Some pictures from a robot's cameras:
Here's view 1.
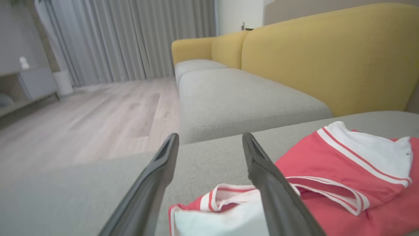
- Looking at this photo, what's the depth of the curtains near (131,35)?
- About 3.00 m.
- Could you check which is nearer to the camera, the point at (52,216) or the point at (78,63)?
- The point at (52,216).
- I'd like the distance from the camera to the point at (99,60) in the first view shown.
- About 3.03 m.
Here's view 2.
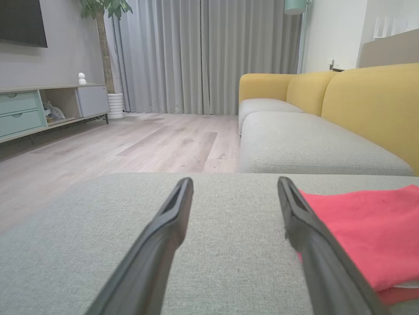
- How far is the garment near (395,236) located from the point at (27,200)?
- About 1.46 m.
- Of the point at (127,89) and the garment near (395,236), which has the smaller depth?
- The garment near (395,236).
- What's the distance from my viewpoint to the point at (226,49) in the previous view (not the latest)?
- About 1.84 m.
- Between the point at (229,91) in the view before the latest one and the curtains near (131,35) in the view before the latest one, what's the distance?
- About 3.11 m.
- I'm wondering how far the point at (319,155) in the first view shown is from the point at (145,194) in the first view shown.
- About 0.25 m.
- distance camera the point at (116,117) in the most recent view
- About 3.19 m.
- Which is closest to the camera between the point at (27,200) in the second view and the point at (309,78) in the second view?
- The point at (27,200) in the second view.
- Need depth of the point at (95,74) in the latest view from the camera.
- About 3.08 m.
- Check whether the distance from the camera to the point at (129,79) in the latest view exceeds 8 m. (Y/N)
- N.
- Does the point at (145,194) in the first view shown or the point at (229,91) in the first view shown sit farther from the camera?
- The point at (229,91) in the first view shown.
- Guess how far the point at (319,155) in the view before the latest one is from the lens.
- About 0.23 m.
